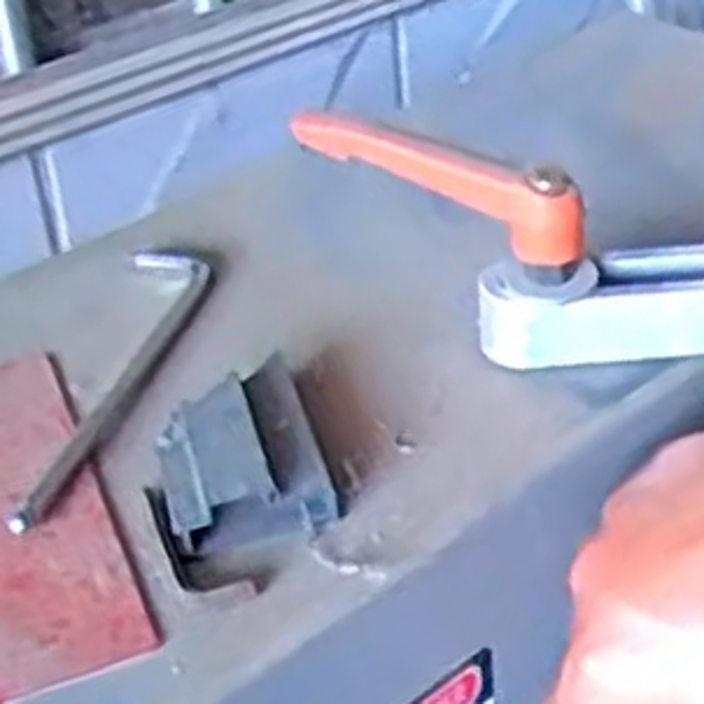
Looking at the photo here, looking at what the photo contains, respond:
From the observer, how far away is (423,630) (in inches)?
15.65

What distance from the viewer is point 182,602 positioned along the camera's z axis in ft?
1.215

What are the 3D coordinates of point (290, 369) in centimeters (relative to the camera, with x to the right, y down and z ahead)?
(-1.9, 0.5, 45.2)

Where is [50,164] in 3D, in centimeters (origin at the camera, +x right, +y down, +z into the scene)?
(-16.7, -10.5, 81.4)

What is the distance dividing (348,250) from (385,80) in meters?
0.451

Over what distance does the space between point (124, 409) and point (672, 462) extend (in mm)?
164

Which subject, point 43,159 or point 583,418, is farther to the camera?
point 43,159

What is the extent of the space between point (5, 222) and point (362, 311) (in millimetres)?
387

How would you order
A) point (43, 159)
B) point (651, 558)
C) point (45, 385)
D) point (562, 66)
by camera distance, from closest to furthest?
1. point (651, 558)
2. point (45, 385)
3. point (562, 66)
4. point (43, 159)

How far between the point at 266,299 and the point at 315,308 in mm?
18

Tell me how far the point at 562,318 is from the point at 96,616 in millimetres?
160

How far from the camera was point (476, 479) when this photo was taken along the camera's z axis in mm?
403

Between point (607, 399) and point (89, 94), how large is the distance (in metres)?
0.474

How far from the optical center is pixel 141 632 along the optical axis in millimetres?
365

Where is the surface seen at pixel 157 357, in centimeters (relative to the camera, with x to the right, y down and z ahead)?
(-6.1, 0.1, 46.1)

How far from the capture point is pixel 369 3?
91.6cm

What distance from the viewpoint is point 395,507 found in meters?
0.396

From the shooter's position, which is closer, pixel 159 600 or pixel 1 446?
pixel 159 600

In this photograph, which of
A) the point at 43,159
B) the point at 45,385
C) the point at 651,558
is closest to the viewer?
the point at 651,558

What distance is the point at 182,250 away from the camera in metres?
0.523

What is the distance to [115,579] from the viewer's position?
1.254 feet

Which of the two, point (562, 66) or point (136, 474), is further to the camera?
point (562, 66)

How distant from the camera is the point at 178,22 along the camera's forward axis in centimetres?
85.4
